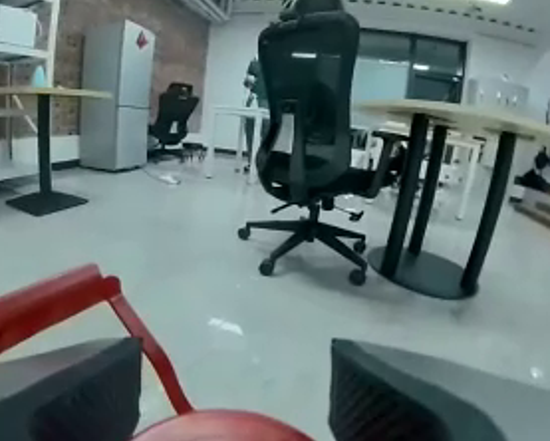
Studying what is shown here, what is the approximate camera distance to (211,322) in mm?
895

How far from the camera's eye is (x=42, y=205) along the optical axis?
4.978ft

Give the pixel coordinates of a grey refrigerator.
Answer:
[118,88]

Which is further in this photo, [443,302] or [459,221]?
[459,221]

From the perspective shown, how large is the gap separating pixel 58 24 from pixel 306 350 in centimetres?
332.8

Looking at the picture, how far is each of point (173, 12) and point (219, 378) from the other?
487.2 centimetres

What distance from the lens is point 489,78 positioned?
3855 mm

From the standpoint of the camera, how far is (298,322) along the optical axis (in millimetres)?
960

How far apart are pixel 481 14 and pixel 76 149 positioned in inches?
242.21

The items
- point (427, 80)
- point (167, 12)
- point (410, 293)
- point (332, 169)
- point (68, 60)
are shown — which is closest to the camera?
point (332, 169)

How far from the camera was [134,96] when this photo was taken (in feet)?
8.779

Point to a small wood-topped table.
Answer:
(44, 98)

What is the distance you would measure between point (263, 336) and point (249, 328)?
54mm

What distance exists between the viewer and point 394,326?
99.1 centimetres

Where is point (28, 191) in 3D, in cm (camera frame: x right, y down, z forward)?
(-178.7, -18.2, 174.7)

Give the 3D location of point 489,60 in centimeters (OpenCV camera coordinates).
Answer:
(364.9, -254.3, 410.2)

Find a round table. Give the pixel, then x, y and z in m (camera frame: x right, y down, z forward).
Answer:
[465, 118], at (0.686, -0.348, 0.955)

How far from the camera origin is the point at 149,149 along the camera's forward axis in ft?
12.903

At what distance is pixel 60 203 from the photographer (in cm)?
161.8

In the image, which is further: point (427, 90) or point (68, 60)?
point (427, 90)
